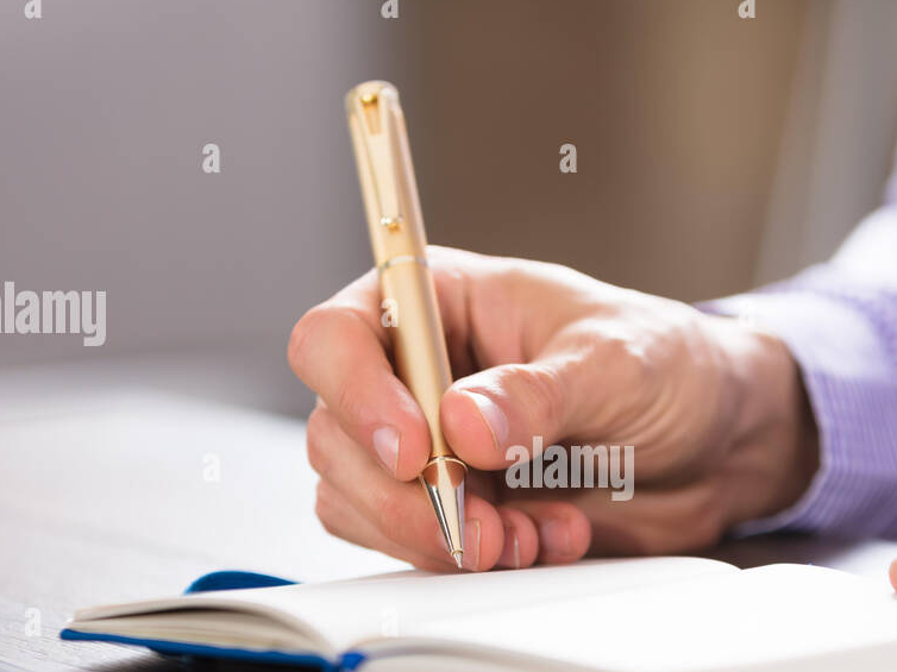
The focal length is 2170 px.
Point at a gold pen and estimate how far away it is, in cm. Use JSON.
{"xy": [405, 286], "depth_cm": 63.2}
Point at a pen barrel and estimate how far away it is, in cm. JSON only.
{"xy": [416, 338], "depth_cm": 62.9}
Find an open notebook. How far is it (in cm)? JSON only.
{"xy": [587, 641], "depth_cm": 50.2}
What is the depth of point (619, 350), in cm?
66.9
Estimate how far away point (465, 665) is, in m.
0.499
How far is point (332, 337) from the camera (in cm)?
63.7
